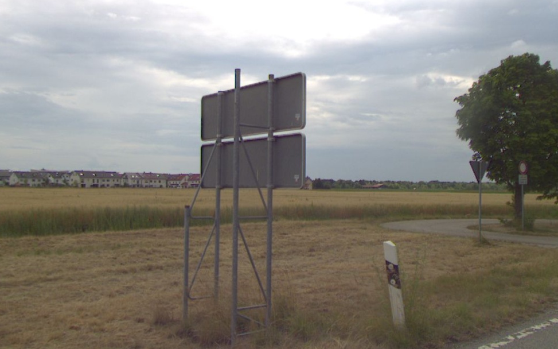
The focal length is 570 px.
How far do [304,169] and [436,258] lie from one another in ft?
28.8

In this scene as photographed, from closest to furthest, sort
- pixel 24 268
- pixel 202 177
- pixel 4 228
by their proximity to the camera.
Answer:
pixel 202 177
pixel 24 268
pixel 4 228

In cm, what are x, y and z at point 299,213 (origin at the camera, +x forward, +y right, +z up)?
(3209, 114, -212)

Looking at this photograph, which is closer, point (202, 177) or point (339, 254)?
point (202, 177)

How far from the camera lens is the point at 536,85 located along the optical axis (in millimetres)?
29226

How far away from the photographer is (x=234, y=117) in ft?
24.2

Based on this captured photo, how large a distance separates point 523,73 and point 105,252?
75.1 ft

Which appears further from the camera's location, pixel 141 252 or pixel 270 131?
pixel 141 252

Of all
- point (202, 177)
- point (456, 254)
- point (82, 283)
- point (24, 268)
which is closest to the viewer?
point (202, 177)

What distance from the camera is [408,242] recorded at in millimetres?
18300

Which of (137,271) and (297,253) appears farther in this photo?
(297,253)

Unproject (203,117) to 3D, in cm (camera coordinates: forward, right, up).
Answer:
(782, -105, 75)

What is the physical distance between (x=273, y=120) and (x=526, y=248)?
13355mm

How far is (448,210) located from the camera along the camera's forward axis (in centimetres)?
4223

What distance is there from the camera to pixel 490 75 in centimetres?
2798

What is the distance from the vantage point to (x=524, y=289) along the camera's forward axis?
9.20 metres

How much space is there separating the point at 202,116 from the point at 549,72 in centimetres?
2529

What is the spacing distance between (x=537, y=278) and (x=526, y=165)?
18917mm

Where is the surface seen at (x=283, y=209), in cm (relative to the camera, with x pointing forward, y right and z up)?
(3116, 20, -186)

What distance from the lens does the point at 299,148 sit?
6.41 metres

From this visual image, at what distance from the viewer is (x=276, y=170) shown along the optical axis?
668cm

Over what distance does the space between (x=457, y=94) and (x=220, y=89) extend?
24.4 meters

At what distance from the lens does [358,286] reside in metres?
9.48
